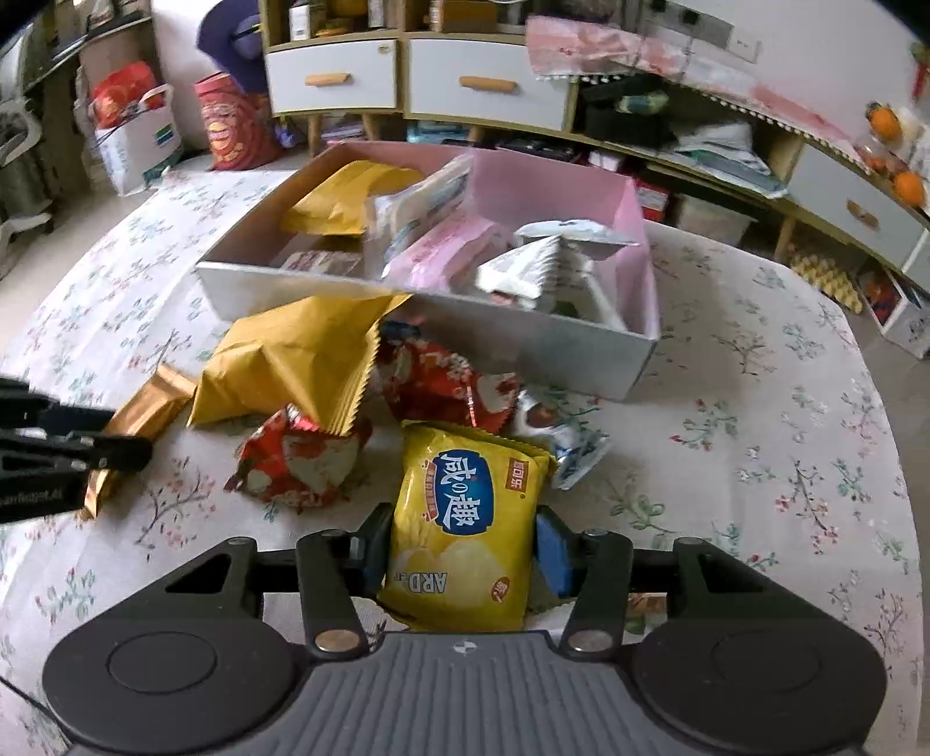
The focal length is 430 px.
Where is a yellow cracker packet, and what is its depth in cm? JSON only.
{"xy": [460, 560], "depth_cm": 11.5}
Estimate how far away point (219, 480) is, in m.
0.180
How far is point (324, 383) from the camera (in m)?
0.153
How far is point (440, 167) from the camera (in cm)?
31.3
